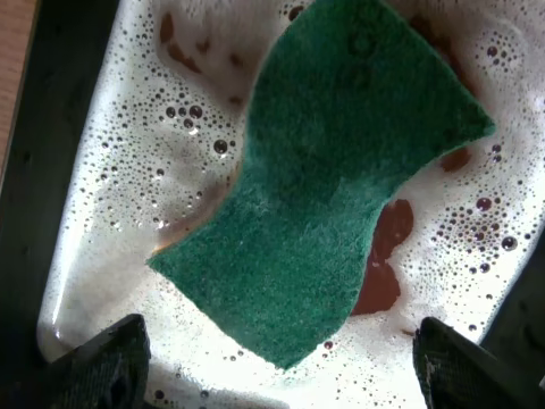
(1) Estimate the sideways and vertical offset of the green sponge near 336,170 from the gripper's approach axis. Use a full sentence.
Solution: It's 0.7 inches to the right and 1.2 inches up in the gripper's frame.
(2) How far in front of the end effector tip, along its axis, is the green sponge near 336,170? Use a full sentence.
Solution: Depth-wise, along the approach, the green sponge near 336,170 lies in front of the fingers by 1.6 inches.
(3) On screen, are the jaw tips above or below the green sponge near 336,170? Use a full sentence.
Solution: The jaw tips appear below the green sponge near 336,170 in the photo.
